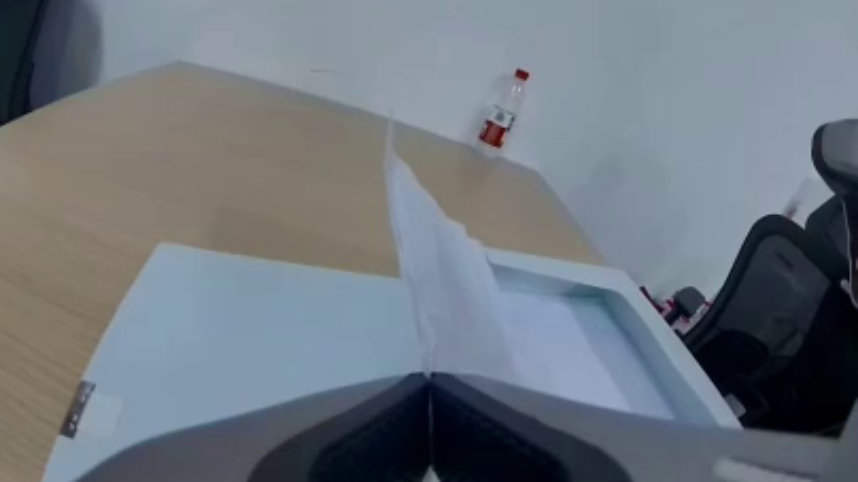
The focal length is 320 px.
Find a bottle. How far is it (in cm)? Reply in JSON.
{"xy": [502, 117], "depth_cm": 74.3}
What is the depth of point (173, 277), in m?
0.214
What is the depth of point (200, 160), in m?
0.355
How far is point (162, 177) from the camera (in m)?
0.302
